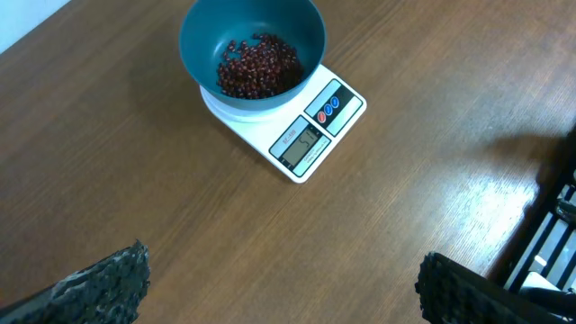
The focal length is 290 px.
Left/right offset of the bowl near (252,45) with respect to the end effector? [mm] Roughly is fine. Left: 50mm.
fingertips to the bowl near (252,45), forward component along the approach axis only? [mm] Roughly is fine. 362mm.
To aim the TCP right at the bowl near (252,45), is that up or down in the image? Up.
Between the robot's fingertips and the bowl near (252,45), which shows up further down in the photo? The robot's fingertips.
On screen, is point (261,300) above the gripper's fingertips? No.
